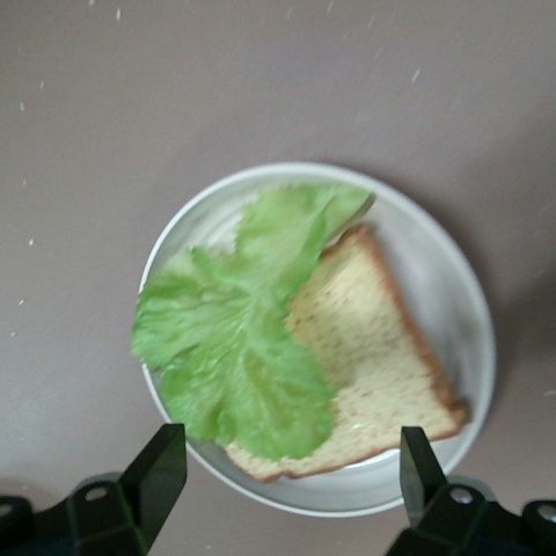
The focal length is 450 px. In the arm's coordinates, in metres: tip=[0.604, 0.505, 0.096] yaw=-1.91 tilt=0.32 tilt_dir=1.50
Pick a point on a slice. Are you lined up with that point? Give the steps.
Slice: pixel (350, 315)
Going straight down, the gripper lands at: (346, 367)
Gap right in the picture ~ 0.001 m
Gap up in the picture ~ 0.027 m
Picture right, in the arm's axes = (cos(yaw), sin(yaw)) = (cos(-1.91), sin(-1.91)) = (-0.333, -0.943)
Picture up, in the arm's axes = (-sin(yaw), cos(yaw)) = (0.943, -0.333)
Move = gap right * picture right + gap up * picture up = 0.001 * (-0.333, -0.943) + 0.027 * (0.943, -0.333) = (0.025, -0.010) m
New position = tip + move = (0.604, 0.505) + (0.025, -0.010) = (0.629, 0.495) m
Length of the move = sqrt(0.025**2 + (-0.010)**2) = 0.027 m
Lined up (within 0.02 m)? 0.027 >= 0.02, so no
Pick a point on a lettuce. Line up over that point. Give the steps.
Lettuce: pixel (242, 382)
Going straight down, the gripper lands at: (346, 367)
Gap right in the picture ~ -0.053 m
Gap up in the picture ~ -0.009 m
Picture right, in the arm's axes = (cos(yaw), sin(yaw)) = (cos(-1.91), sin(-1.91)) = (-0.333, -0.943)
Picture up, in the arm's axes = (-sin(yaw), cos(yaw)) = (0.943, -0.333)
Move = gap right * picture right + gap up * picture up = -0.053 * (-0.333, -0.943) + (-0.009) * (0.943, -0.333) = (0.009, 0.053) m
New position = tip + move = (0.604, 0.505) + (0.009, 0.053) = (0.613, 0.558) m
Length of the move = sqrt(0.009**2 + 0.053**2) = 0.054 m
Lined up already (within 0.02 m)? 0.054 >= 0.02, so no
